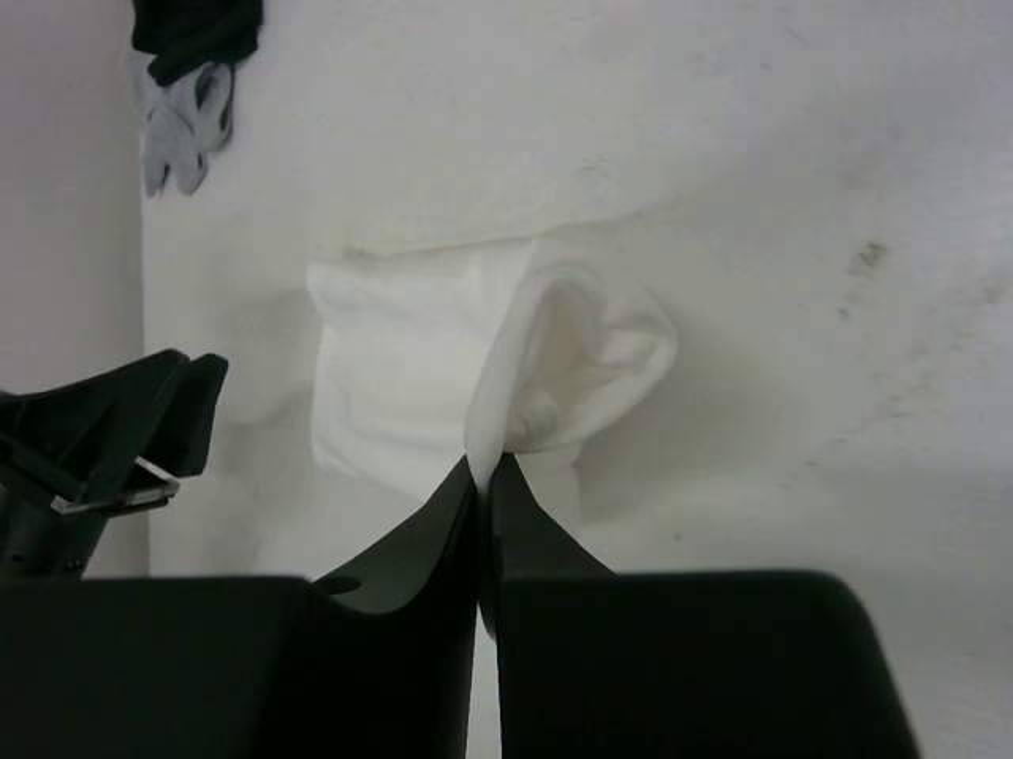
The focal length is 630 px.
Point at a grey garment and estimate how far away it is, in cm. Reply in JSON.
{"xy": [187, 114], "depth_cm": 54.0}
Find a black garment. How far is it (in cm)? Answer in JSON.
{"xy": [187, 35], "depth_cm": 50.1}
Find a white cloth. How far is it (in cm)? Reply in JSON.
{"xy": [423, 391], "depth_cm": 32.1}
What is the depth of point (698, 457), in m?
0.227
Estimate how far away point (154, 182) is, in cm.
62.6
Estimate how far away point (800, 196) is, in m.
0.201
